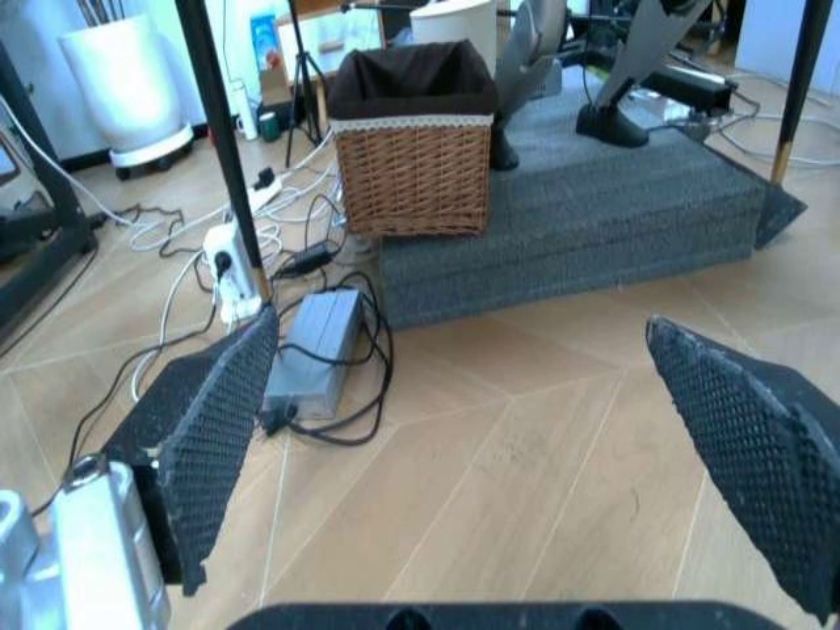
What is the real-world size of the wicker basket at x=415, y=180 at its longest in millimeters?
Approx. 287 mm
